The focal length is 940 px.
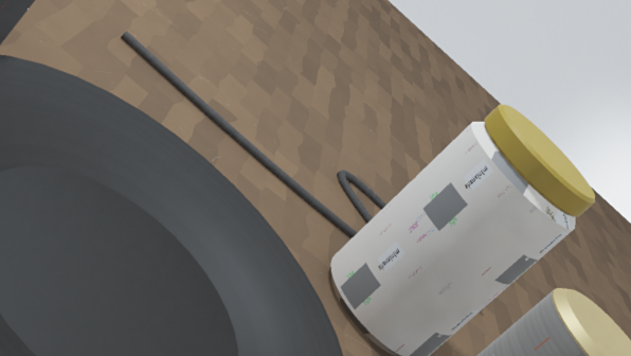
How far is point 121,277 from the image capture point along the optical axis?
0.409 meters

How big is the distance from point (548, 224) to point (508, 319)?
26.0 cm

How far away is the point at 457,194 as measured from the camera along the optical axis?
20.27 inches

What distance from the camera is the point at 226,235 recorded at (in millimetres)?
484

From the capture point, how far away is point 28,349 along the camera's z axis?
33.7 cm

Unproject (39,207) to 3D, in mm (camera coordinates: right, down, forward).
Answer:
(-117, 12, 403)

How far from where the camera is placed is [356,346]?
0.529m

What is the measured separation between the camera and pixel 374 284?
0.536 m

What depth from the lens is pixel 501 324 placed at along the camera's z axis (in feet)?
2.394

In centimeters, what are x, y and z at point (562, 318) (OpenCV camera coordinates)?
(10.7, 6.1, 41.0)

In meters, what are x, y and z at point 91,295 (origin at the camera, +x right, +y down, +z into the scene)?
(-0.091, 0.047, 0.385)

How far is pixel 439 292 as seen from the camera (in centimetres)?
52.6

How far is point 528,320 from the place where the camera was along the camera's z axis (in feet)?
1.403

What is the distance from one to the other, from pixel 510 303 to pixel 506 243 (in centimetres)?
28.7
